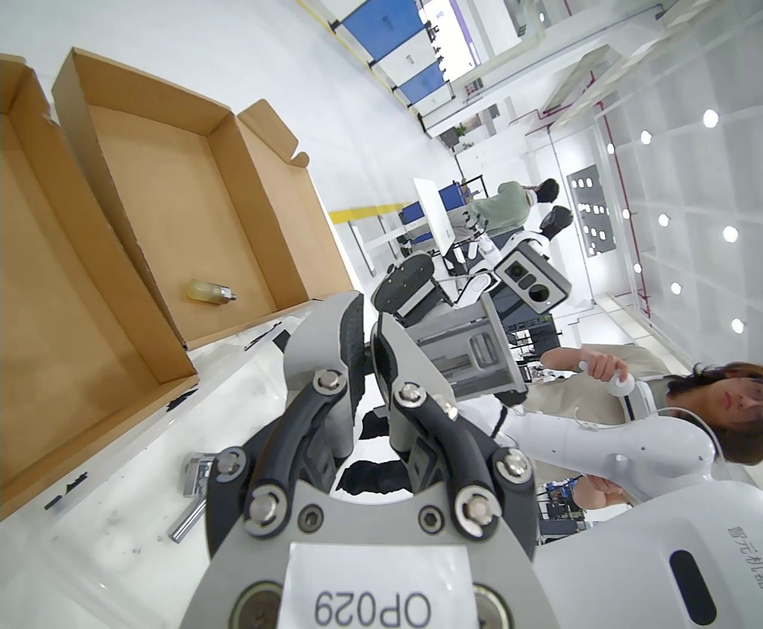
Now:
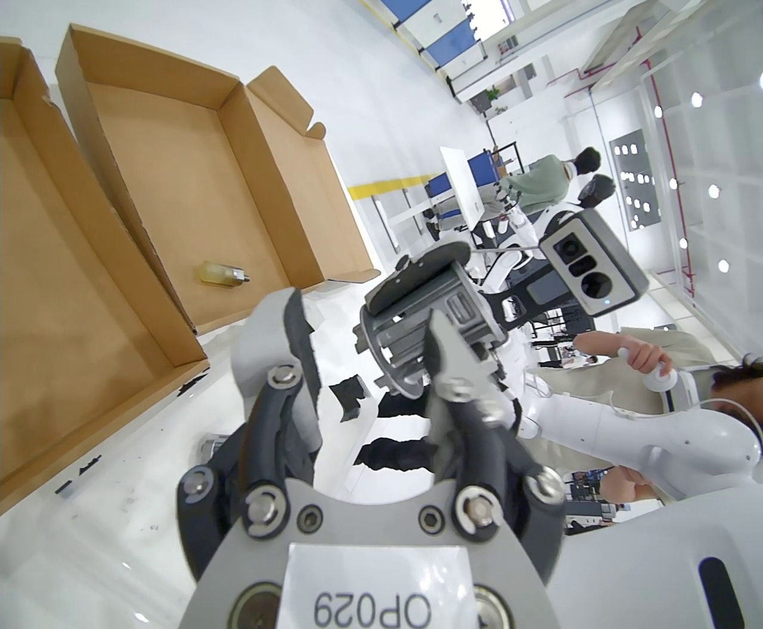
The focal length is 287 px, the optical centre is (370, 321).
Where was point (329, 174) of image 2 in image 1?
[312, 200]
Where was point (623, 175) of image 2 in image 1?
[580, 206]
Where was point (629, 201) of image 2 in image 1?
[586, 229]
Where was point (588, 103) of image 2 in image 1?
[546, 140]
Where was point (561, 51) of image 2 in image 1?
[522, 93]
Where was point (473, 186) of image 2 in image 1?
[443, 215]
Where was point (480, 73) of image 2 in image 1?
[449, 111]
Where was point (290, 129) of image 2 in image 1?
[276, 157]
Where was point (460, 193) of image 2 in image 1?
[432, 221]
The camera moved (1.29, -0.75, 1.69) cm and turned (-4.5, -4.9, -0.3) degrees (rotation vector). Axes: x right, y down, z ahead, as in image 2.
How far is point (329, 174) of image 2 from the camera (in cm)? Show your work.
In image 1: (312, 200)
Lens distortion: small
With the camera's turn undone = (312, 200) rotated by (4.5, 4.9, 0.3) degrees = (336, 174)
Disparity in x = 336 − 329 = 7 px, too small to triangulate
Estimated depth ≈ 61.5 cm
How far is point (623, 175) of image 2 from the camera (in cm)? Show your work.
In image 1: (580, 206)
Lens distortion: too large to triangulate
Estimated depth ≈ 549.1 cm
